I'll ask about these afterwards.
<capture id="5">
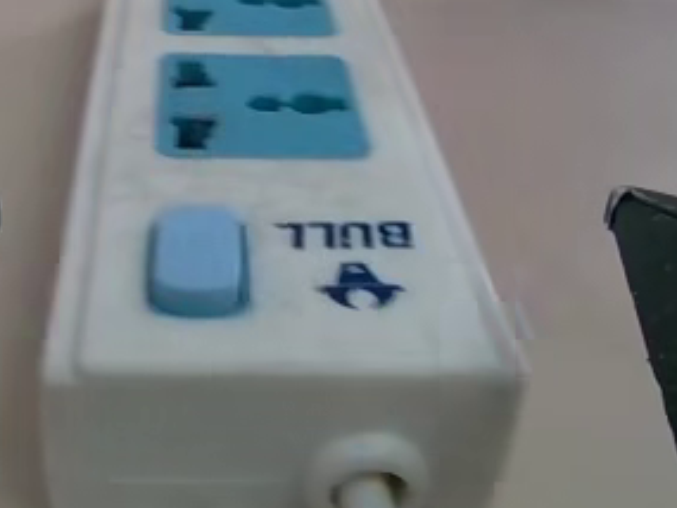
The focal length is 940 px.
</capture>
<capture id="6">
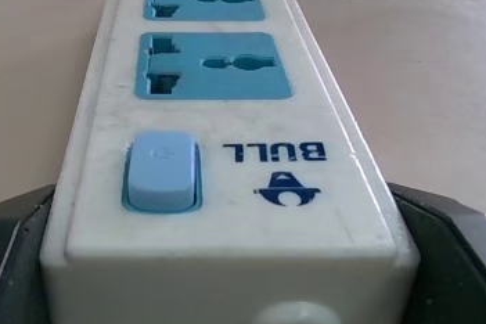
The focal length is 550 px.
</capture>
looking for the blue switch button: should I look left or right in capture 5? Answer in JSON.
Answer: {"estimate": "left"}
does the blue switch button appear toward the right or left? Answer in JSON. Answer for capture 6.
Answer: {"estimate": "left"}
